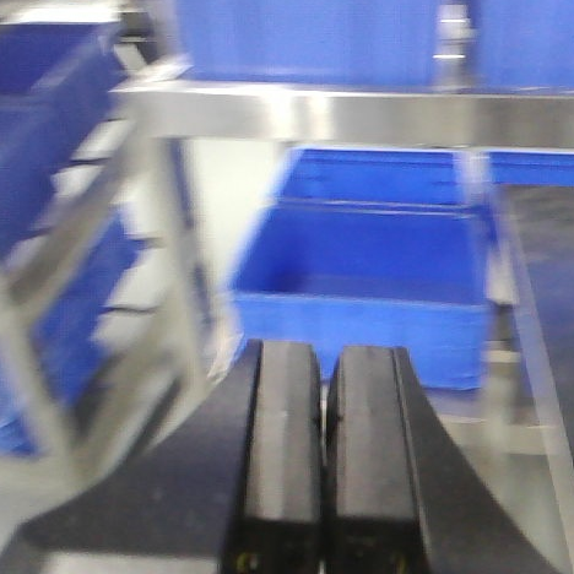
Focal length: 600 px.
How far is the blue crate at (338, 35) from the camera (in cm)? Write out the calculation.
True span ≈ 28.5 cm
Opposite edges: (178, 35), (436, 35)
Span in pixels = 436 - 178 = 258 px
Distance = focal length × true span / span in pixels = 600 × 28.5 / 258 = 66.3 cm
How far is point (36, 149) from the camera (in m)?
0.90
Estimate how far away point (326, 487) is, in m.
0.09
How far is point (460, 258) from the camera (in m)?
1.06
